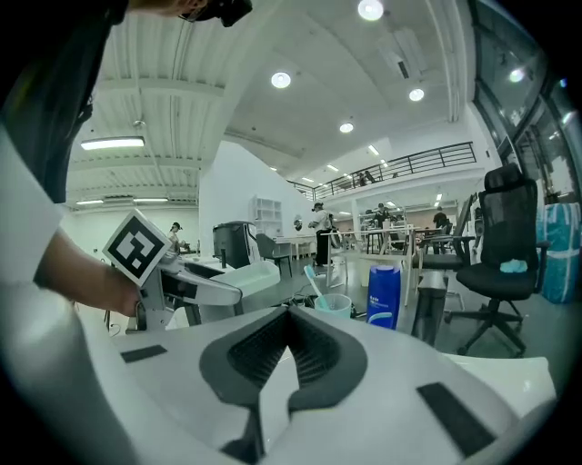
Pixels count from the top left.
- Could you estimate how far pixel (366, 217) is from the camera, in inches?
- Approx. 204.8in
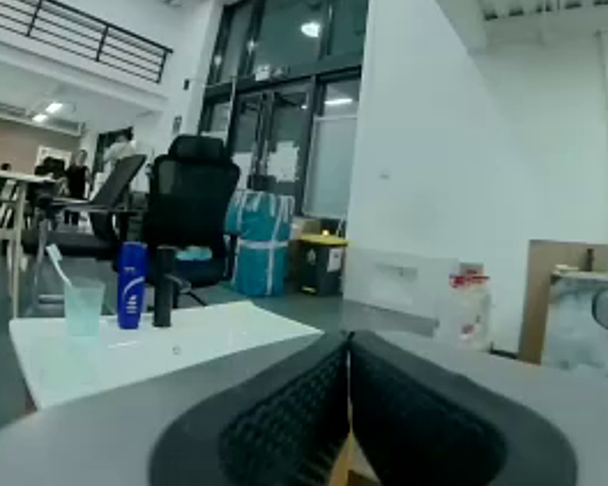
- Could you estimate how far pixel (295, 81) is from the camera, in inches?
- Approx. 168.7in
